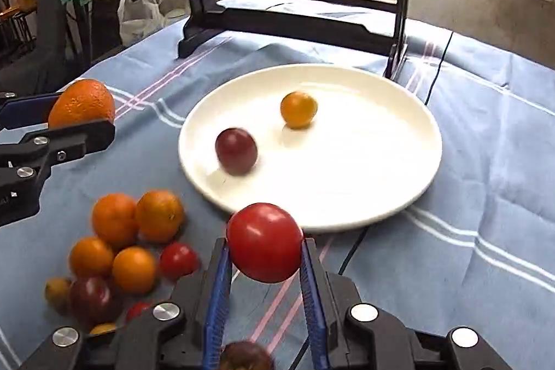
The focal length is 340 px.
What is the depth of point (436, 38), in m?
0.527
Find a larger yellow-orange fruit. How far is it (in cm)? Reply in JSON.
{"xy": [86, 100], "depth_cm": 16.3}
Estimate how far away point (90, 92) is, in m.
0.167
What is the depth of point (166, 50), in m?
0.555
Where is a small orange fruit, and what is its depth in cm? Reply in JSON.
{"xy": [134, 271], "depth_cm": 22.3}
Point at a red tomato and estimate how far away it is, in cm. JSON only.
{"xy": [265, 239], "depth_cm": 11.2}
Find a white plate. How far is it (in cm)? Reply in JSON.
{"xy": [368, 152], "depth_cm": 32.4}
